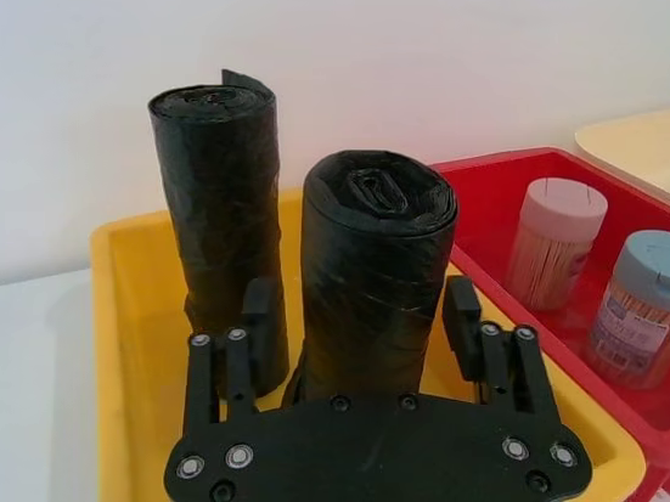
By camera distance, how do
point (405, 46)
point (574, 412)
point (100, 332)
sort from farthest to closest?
point (405, 46) → point (100, 332) → point (574, 412)

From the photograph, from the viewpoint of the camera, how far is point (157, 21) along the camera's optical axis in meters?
0.30

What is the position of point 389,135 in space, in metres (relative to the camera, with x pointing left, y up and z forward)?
(-0.046, 0.097, 0.400)

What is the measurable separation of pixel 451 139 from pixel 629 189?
0.491ft

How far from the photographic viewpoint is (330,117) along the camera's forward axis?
0.37 m

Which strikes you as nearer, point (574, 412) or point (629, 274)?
point (574, 412)

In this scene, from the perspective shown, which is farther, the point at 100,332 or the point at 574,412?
the point at 100,332

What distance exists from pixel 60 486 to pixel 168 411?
5.8 centimetres

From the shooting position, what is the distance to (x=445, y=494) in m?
0.09

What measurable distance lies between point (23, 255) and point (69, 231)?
0.116 ft

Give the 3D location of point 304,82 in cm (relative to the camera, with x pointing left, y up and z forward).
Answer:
(2.2, 12.3, 34.8)

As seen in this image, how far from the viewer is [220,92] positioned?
0.728 feet

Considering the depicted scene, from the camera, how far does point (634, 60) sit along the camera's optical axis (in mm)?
453

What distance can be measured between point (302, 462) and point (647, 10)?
51.1 cm

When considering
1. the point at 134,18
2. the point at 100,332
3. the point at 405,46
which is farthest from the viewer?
the point at 405,46

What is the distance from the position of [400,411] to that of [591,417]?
0.391 ft

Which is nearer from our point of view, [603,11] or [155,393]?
[155,393]

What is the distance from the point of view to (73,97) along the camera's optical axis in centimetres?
30.3

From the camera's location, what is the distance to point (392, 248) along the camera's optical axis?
12.6 centimetres

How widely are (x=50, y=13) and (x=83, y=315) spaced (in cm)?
18.6

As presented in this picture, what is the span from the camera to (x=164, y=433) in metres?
0.25

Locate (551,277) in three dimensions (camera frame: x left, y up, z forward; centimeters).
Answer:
(-15.5, -1.9, 33.5)

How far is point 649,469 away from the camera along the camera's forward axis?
0.20 metres
